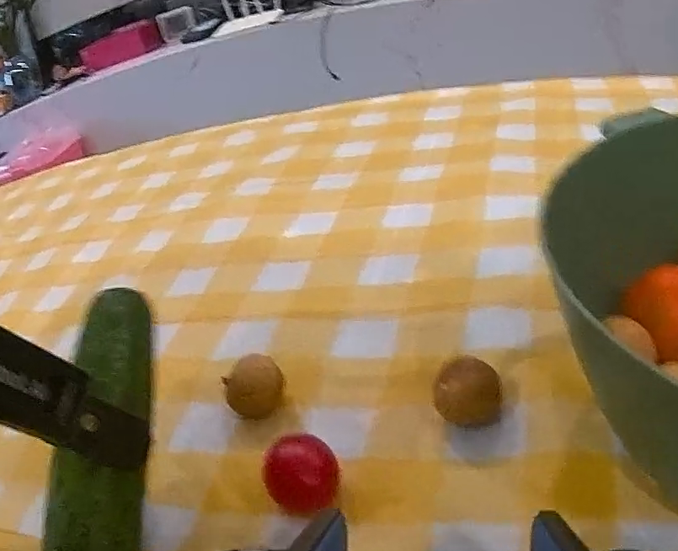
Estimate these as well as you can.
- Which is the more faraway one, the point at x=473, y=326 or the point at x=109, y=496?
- the point at x=473, y=326
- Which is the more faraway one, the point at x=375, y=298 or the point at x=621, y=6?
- the point at x=621, y=6
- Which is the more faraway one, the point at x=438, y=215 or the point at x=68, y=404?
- the point at x=438, y=215
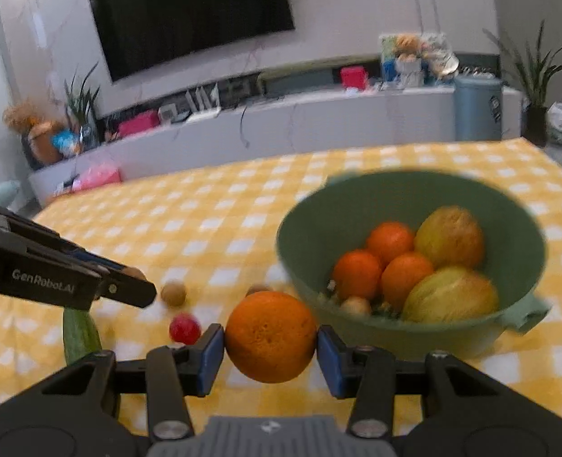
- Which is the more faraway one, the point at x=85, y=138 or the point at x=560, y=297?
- the point at x=85, y=138
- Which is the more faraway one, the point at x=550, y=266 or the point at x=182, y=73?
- the point at x=182, y=73
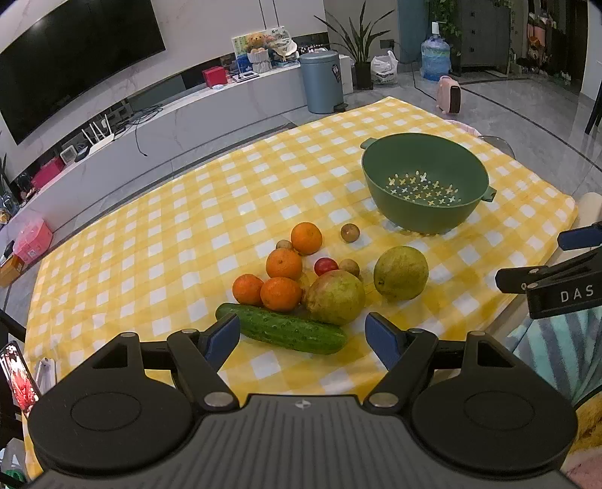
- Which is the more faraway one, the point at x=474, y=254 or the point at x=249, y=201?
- the point at x=249, y=201
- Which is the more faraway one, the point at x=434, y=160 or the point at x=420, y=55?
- the point at x=420, y=55
